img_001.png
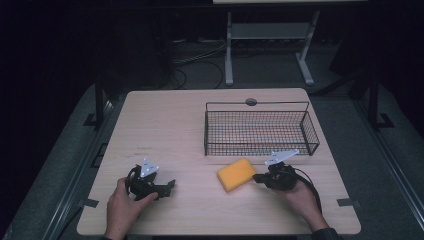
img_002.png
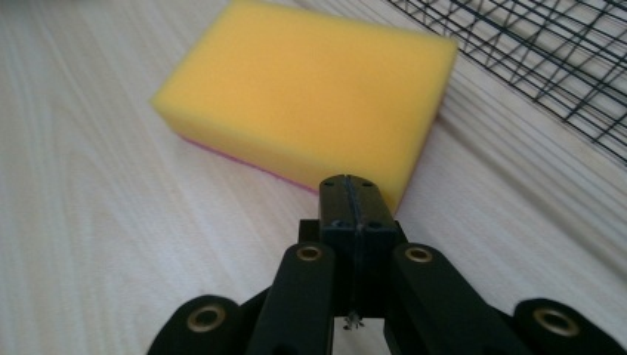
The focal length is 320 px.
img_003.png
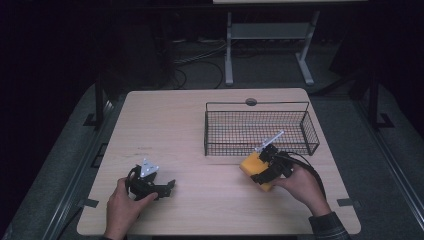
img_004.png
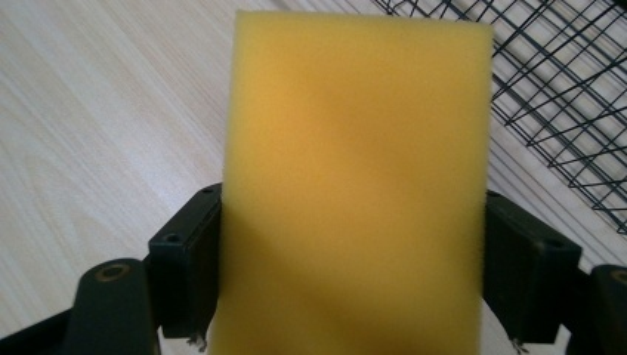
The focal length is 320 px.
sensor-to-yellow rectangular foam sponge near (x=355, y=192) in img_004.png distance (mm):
81
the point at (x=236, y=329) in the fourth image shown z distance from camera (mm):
83
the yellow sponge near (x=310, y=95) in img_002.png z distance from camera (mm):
122
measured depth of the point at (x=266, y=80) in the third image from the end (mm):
127
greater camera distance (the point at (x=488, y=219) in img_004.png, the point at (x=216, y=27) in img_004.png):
point at (x=216, y=27) in img_004.png
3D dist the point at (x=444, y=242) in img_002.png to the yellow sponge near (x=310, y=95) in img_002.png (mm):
75
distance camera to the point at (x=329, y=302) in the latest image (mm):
81
